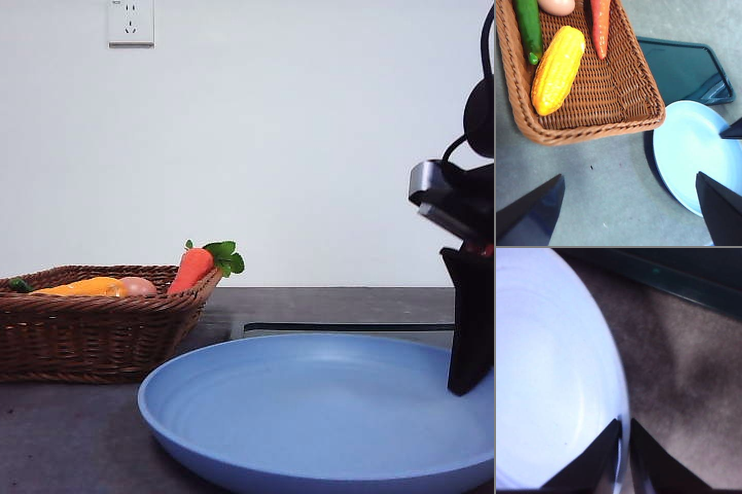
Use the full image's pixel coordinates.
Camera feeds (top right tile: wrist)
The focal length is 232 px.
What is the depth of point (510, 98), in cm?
23.7
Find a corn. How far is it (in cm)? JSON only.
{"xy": [558, 69], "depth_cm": 28.7}
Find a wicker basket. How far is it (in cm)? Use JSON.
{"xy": [591, 133], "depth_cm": 26.1}
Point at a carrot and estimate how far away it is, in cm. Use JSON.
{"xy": [600, 25], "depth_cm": 37.2}
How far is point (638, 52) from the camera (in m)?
0.361
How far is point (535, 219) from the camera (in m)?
0.093
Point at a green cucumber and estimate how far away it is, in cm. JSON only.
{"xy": [529, 25], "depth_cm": 31.7}
